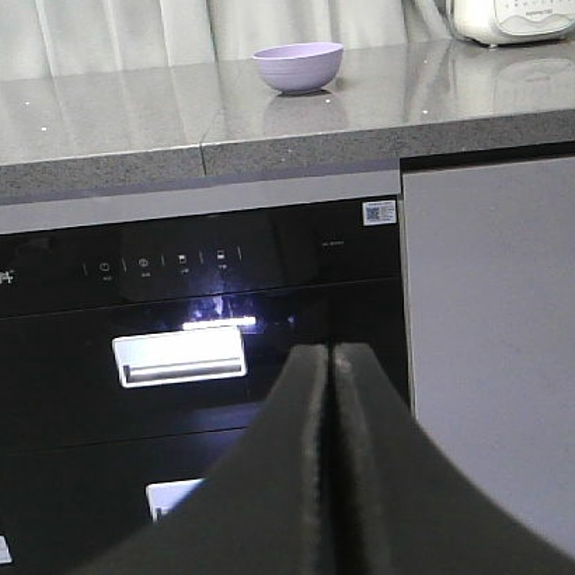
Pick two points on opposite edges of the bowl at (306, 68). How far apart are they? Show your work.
Physical size ≈ 11.2 cm
Edges: (258, 68), (338, 68)
Size in the image = 338 - 258 = 80 px
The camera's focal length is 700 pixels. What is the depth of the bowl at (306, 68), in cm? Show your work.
Distance from the camera = focal length × physical size / size in the image = 700 × 11.2 / 80 = 98.0 cm
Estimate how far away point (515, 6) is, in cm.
115.9
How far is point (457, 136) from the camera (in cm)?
79.3
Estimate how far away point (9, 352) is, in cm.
89.8
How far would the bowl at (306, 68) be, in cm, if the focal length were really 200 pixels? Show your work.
Distance from the camera = focal length × physical size / size in the image = 200 × 11.2 / 80 = 28.0 cm
